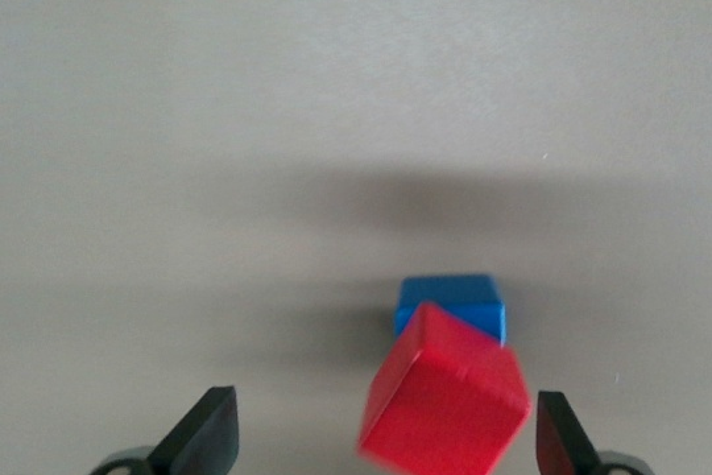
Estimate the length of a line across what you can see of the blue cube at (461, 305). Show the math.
True size ≈ 5.1 cm
Edges: (397, 300), (505, 309)
Size in pixels = √((505 - 397)² + (309 - 300)²) = 108 px
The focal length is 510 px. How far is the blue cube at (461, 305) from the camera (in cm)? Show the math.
Depth = focal length × true size / size in pixels = 510 × 5.1 / 108 = 24.1 cm
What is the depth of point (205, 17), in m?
0.252
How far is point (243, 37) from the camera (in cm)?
25.4
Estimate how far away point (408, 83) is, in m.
0.257
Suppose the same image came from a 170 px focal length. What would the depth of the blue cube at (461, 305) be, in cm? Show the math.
Depth = focal length × true size / size in pixels = 170 × 5.1 / 108 = 8.0 cm
